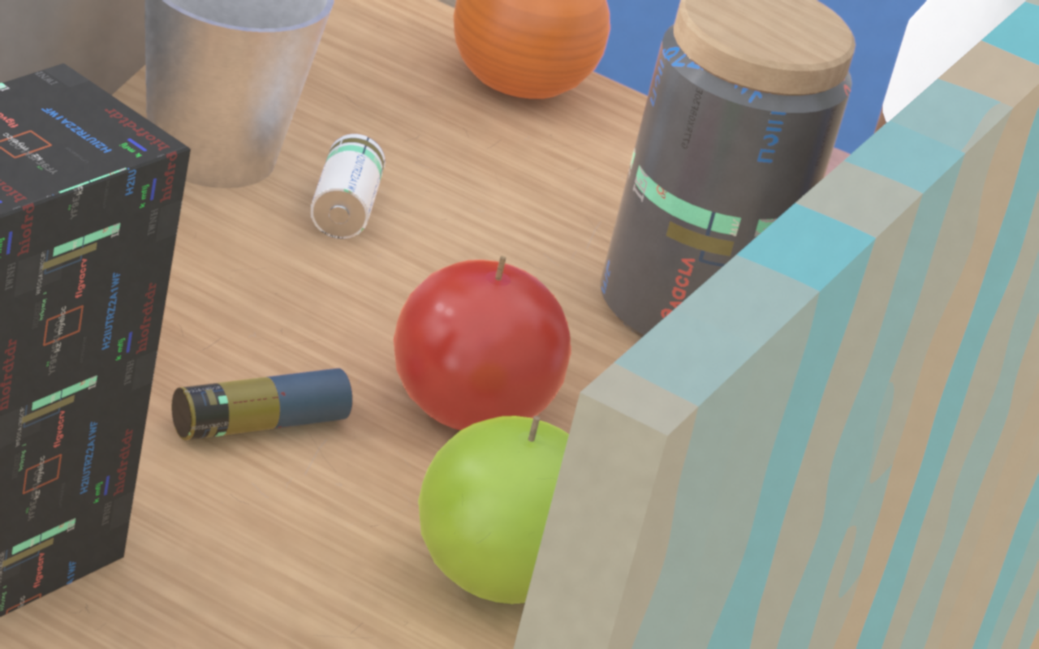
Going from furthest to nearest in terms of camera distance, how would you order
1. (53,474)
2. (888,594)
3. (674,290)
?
(674,290), (53,474), (888,594)

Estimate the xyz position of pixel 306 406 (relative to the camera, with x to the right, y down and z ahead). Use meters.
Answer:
(-0.085, 0.032, 1.188)

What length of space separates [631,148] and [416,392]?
0.286 metres

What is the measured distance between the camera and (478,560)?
109.8cm

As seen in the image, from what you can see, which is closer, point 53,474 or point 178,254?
point 53,474

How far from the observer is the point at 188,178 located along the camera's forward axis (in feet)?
4.382

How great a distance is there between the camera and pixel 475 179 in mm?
1389

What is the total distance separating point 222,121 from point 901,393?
1.983ft

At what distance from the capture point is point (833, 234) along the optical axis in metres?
0.664

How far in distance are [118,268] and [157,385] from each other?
0.636 ft

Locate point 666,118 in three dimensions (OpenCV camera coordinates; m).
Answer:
(0.061, -0.086, 1.252)

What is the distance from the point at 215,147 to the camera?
1.322 metres

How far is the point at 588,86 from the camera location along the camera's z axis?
1.487 m

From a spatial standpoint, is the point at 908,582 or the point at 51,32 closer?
the point at 908,582

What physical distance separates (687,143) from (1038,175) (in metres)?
0.456

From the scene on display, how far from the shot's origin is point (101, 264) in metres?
1.007

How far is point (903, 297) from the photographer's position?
71.6cm
